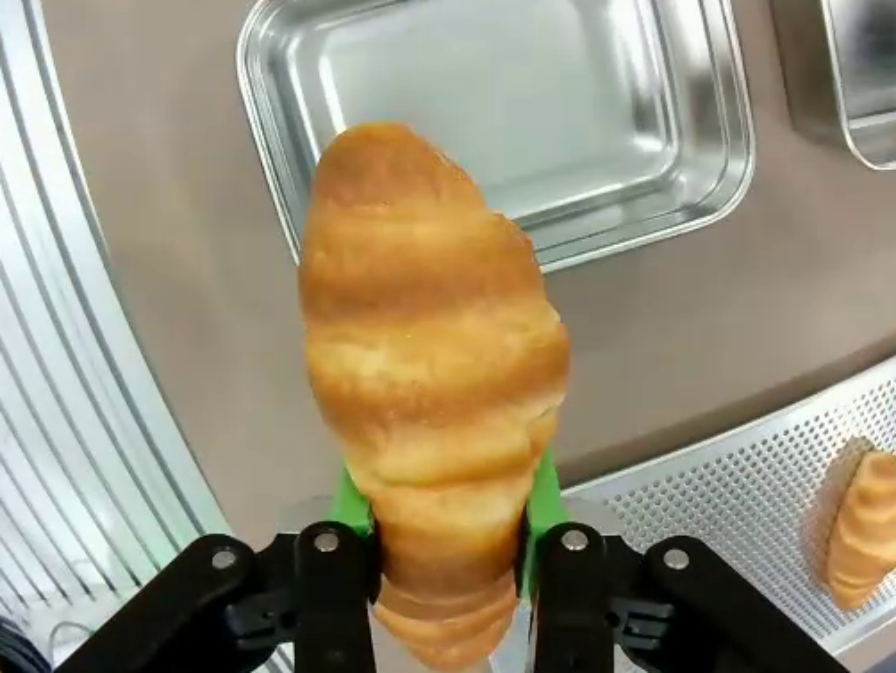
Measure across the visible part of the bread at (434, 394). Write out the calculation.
Real size ~ 4.4 cm
Edge pixels: (321, 412), (568, 373)
Size in pixels = sqrt((568 - 321)**2 + (412 - 373)**2) = 250 px
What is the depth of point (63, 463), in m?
0.447
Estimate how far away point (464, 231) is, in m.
0.106
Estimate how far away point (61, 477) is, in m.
0.451
